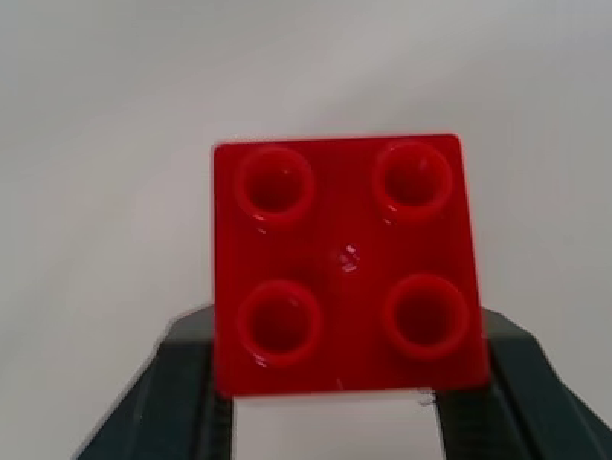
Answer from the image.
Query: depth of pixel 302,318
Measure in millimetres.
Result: It's 68 millimetres away.
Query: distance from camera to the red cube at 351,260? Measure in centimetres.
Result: It's 7.1 centimetres away.
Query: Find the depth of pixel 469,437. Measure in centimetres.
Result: Close to 7.5 centimetres.
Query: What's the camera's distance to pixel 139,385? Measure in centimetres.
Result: It's about 6.8 centimetres away.
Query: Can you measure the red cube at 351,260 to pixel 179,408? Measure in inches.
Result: About 1.0 inches.
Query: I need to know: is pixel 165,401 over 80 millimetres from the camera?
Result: No
